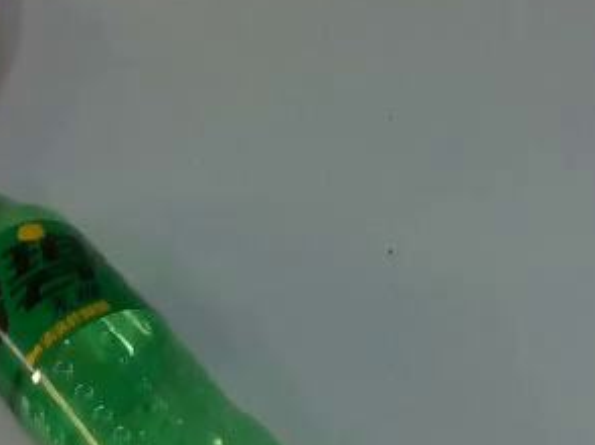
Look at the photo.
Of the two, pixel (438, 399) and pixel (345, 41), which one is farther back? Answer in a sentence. Comparing pixel (345, 41) and pixel (438, 399), the more distant object is pixel (345, 41).
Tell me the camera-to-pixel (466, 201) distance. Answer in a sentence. Pixel (466, 201) has a depth from the camera of 55.0 centimeters.
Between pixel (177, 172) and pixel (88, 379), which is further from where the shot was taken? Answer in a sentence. In terms of distance to the camera, between pixel (88, 379) and pixel (177, 172) the larger belongs to pixel (177, 172).
